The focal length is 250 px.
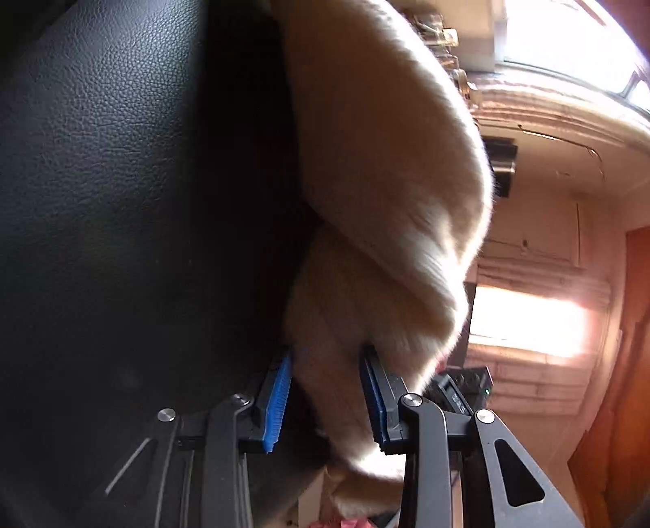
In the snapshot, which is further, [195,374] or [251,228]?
[251,228]

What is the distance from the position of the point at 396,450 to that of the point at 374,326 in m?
0.062

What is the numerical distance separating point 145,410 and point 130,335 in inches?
1.42

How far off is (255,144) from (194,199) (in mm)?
49

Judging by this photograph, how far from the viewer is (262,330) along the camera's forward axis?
0.140 metres

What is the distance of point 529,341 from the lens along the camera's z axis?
6.912 feet

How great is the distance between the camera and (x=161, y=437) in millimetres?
55

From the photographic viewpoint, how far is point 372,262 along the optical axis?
118mm

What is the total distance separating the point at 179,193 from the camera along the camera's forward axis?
8.7 cm

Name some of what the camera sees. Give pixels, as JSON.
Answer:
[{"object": "cream ribbed knit sweater", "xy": [386, 170]}]

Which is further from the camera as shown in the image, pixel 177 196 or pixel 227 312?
pixel 227 312

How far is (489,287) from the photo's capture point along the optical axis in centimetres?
235.1

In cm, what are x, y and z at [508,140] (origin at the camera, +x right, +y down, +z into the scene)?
(153.0, -119.3, 139.5)

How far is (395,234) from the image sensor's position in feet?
0.339

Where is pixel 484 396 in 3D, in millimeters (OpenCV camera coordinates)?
(154, 108, 187)

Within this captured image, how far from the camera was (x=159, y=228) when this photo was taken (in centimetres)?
8.2

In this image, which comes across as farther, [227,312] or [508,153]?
[508,153]
